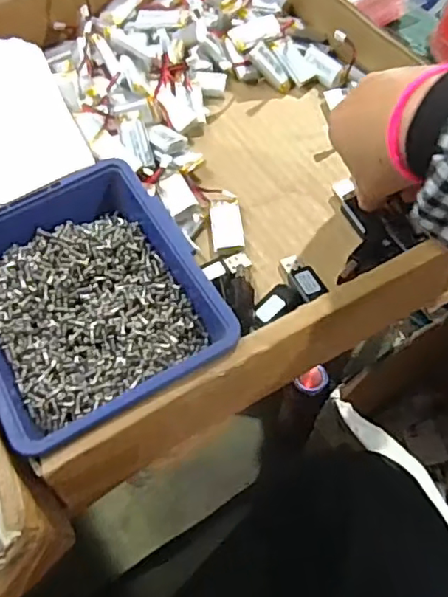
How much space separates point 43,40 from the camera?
1.586 ft

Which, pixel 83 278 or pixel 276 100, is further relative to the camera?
pixel 276 100

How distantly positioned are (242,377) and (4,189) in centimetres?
19.8

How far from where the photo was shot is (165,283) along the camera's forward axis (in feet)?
1.072

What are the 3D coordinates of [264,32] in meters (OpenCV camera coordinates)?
(0.032, -0.211, 0.455)

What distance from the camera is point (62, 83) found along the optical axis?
1.388 feet

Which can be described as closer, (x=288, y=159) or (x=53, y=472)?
(x=53, y=472)

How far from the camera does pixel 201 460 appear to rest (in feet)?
3.438

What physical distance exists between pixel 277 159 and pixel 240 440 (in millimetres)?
718

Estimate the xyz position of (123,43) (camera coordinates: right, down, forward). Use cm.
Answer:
(-7.8, -19.9, 44.0)

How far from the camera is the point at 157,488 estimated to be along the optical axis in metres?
1.037

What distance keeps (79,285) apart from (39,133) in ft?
0.419

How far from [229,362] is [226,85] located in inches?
10.42

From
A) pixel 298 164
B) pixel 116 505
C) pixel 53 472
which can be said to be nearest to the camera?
pixel 53 472

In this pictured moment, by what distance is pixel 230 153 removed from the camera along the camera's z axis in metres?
0.433

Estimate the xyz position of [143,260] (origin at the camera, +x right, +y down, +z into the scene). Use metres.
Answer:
(-0.047, -0.023, 0.335)

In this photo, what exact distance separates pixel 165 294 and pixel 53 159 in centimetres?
13.6

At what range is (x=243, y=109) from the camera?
454 mm

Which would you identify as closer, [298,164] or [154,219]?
[154,219]

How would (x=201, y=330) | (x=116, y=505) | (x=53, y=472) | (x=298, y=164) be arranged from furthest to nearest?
(x=116, y=505), (x=298, y=164), (x=201, y=330), (x=53, y=472)

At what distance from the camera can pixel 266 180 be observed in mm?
421

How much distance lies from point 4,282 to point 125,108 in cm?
17.7

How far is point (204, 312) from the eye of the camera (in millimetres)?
317
